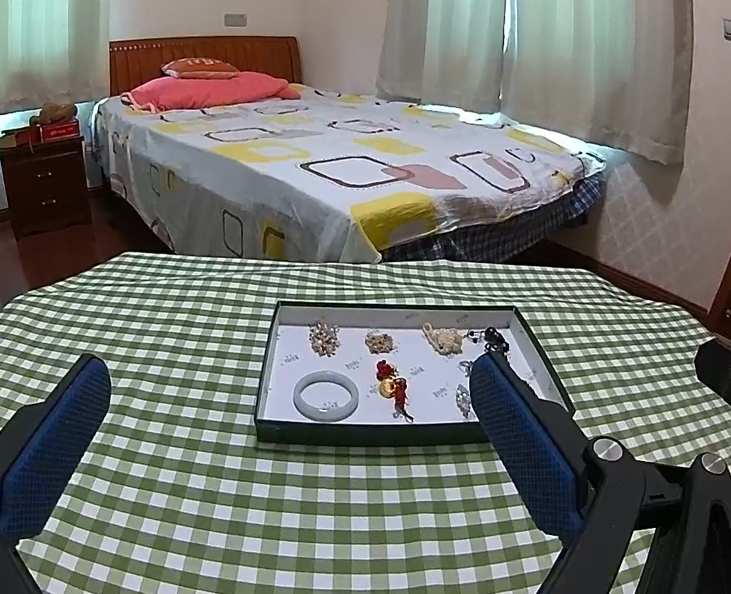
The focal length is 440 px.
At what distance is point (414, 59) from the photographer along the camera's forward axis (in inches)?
80.64

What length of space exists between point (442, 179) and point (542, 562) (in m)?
0.891

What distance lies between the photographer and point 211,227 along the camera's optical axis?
1131 mm

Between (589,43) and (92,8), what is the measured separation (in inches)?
95.84

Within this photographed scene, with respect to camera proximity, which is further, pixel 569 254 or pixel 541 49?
pixel 569 254

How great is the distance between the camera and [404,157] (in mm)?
1174

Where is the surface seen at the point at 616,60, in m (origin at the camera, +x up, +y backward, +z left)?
(0.888, -1.382, -1.076)

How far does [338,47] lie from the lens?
2509 mm

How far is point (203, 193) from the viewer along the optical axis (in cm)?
111.4

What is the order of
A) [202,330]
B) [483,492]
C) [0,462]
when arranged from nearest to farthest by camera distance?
1. [0,462]
2. [483,492]
3. [202,330]

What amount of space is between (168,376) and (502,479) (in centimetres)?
37.4

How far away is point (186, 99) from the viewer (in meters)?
1.877

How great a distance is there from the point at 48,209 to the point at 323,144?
154.3cm

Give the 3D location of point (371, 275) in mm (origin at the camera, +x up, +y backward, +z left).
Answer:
(36, -732, -10)

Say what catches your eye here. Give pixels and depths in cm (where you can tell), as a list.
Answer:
- green checked table (291,545): 31.3 cm
- dark-rimmed jewelry tray (270,381)
- pale bangle (327,396)

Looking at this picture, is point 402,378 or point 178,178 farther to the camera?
point 178,178

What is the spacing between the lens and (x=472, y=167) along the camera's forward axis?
1213 mm

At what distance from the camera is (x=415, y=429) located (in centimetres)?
40.1
